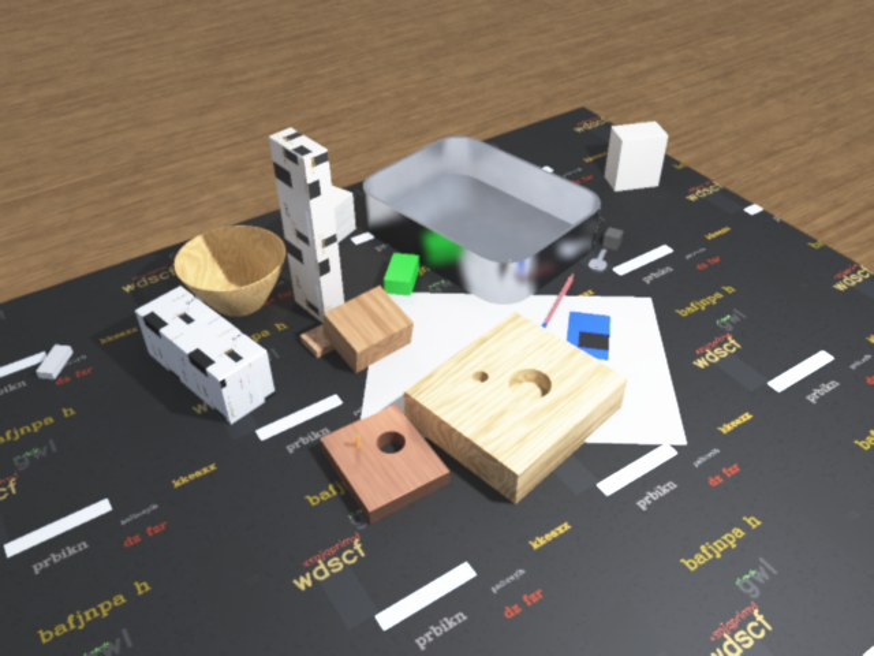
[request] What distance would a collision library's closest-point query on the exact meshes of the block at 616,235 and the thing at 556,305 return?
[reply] about 8 centimeters
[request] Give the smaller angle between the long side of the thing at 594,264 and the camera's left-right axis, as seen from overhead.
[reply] about 67°
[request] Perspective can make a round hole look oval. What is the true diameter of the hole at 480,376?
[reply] about 2 centimeters
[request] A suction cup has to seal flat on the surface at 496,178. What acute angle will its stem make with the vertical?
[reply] about 89°
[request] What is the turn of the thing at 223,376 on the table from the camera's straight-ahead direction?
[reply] about 46°
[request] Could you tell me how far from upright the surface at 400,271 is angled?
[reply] about 90°
